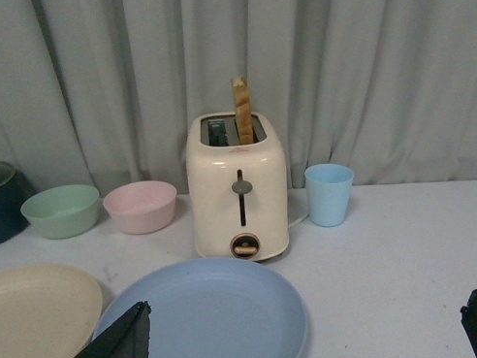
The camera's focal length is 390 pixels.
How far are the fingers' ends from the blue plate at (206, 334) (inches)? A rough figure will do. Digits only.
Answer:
14
